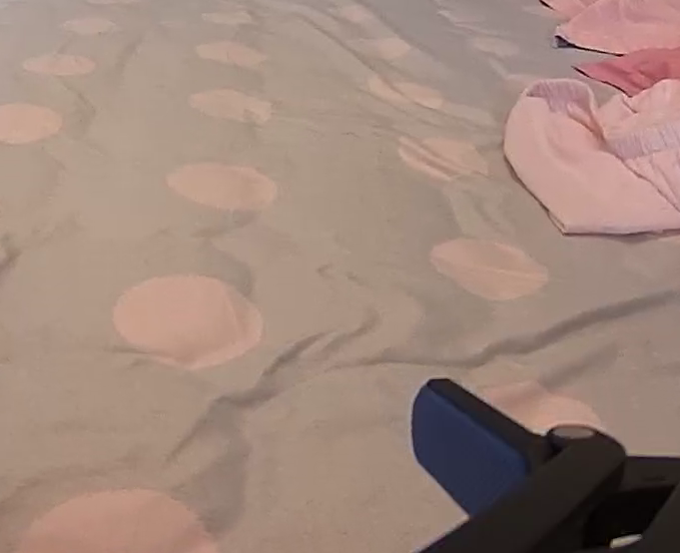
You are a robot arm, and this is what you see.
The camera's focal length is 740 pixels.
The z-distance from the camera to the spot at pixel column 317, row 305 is 15.6 inches.
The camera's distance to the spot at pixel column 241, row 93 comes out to 25.3 inches.
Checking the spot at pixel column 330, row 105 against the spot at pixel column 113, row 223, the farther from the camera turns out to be the spot at pixel column 330, row 105.
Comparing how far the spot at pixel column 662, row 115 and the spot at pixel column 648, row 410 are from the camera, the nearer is the spot at pixel column 648, row 410.
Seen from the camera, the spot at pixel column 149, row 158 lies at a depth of 20.3 inches.
